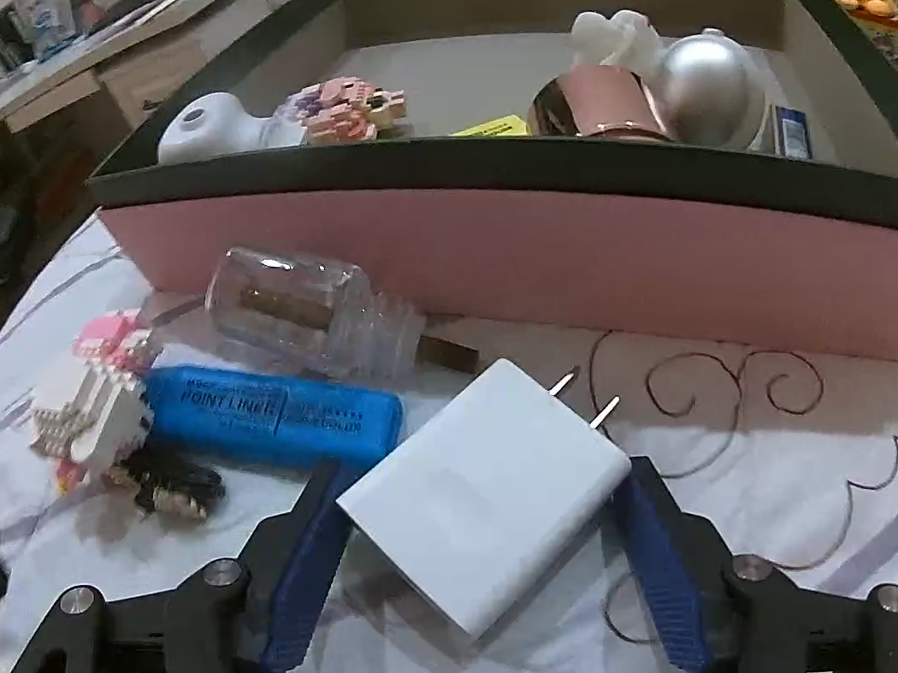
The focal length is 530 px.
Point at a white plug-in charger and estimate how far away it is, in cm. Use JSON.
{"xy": [489, 489], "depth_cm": 9.9}
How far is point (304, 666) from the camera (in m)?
0.100
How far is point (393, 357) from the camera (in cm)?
13.6
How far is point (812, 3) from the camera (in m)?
0.175
